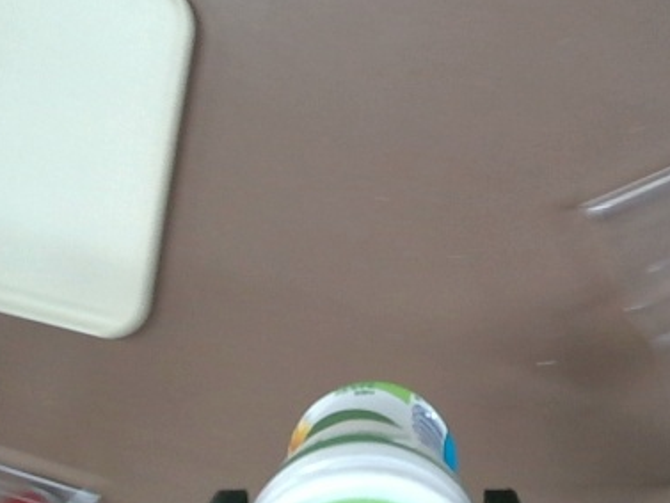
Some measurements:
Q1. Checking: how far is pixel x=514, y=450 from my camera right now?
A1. around 51.7 cm

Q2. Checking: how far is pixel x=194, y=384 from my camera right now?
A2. around 54.7 cm

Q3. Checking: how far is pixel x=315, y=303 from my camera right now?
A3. around 52.1 cm

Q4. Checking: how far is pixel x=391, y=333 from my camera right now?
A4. around 51.6 cm

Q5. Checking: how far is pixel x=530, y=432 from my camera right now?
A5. around 51.3 cm

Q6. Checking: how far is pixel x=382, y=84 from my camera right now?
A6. around 48.7 cm

